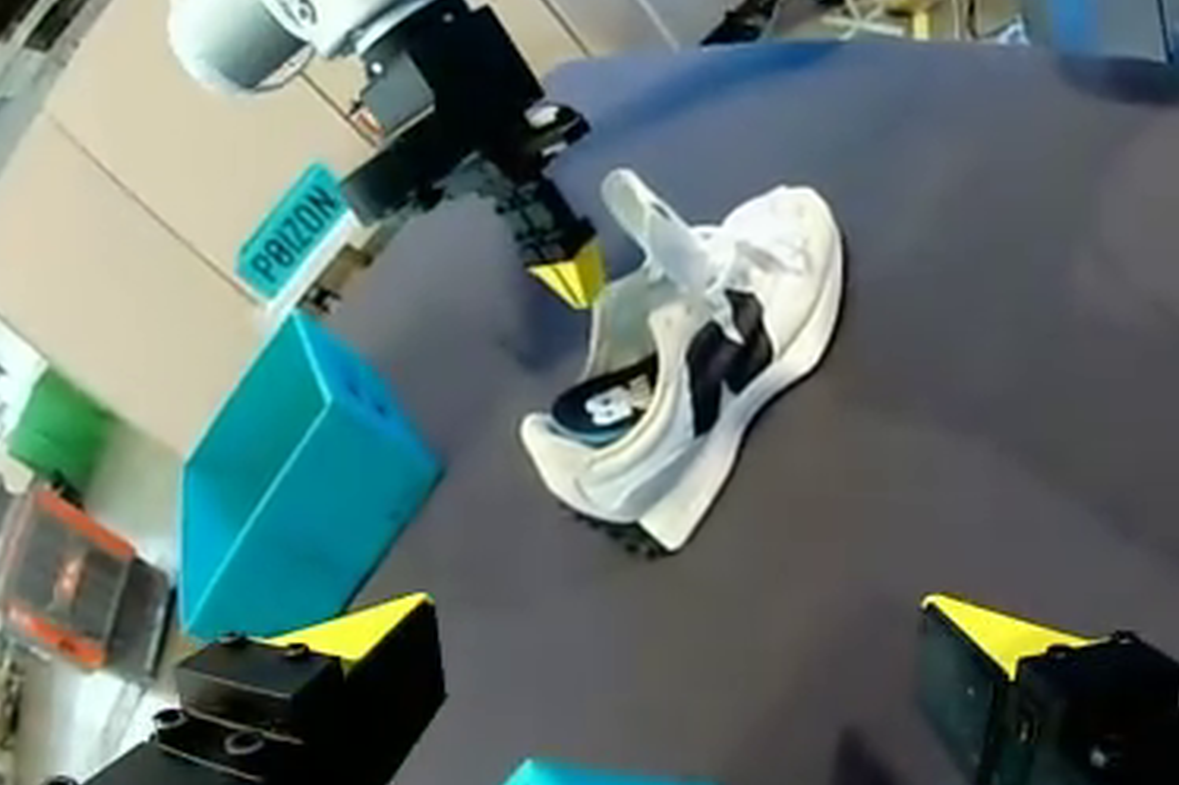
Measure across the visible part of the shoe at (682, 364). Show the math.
True size ≈ 21.7 cm
Edge pixels: (628, 523), (735, 210)
Size in pixels = √((735 − 628)² + (523 − 210)²) = 331 px
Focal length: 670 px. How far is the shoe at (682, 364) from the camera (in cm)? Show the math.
Depth = focal length × true size / size in pixels = 670 × 21.7 / 331 = 43.9 cm
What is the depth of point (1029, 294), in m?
0.390
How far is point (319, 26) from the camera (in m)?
0.261
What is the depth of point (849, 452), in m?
0.401
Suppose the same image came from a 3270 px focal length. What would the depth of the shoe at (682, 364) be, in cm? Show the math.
Depth = focal length × true size / size in pixels = 3270 × 21.7 / 331 = 214.4 cm
